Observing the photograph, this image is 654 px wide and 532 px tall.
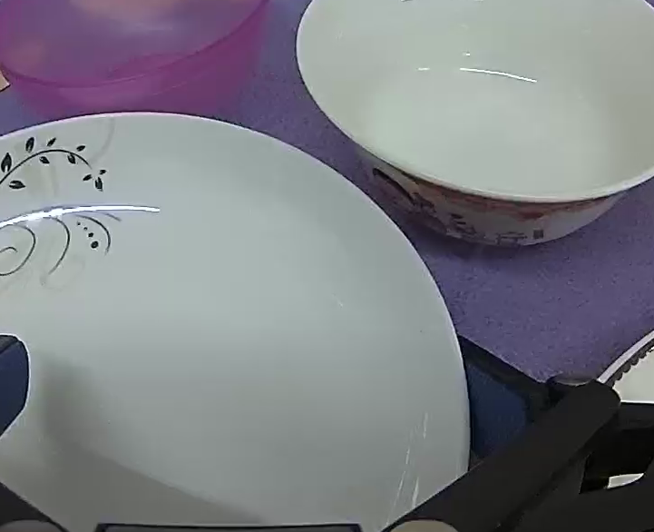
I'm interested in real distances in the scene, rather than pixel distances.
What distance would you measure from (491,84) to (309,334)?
0.383 ft

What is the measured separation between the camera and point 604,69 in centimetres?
19.4

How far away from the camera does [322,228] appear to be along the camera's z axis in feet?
0.499

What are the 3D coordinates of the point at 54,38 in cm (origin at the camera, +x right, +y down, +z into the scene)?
(-9.8, -8.1, 22.0)

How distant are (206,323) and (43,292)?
4.5 cm

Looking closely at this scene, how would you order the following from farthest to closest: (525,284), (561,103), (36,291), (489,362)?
(561,103)
(525,284)
(36,291)
(489,362)

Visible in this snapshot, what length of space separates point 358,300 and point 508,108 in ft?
0.342

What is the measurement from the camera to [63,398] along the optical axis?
15.0cm

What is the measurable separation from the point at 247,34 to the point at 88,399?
117 millimetres

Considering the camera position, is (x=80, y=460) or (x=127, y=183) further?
(x=127, y=183)

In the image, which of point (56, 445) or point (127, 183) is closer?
point (56, 445)

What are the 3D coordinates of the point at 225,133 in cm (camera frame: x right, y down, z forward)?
(-2.4, -3.2, 16.1)

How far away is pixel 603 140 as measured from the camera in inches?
7.59

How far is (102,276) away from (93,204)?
0.064 ft

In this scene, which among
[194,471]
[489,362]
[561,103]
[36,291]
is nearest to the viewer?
[489,362]

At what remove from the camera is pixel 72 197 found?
168mm

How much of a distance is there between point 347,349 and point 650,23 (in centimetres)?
13.4

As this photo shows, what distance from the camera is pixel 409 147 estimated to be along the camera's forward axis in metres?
0.206

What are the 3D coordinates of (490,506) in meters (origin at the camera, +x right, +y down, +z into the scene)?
(0.018, 0.026, 0.068)

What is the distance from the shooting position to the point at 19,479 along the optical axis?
13.7 centimetres

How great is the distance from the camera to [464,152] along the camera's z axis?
0.673 feet

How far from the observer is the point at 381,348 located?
13.7cm

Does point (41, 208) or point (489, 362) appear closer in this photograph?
point (489, 362)
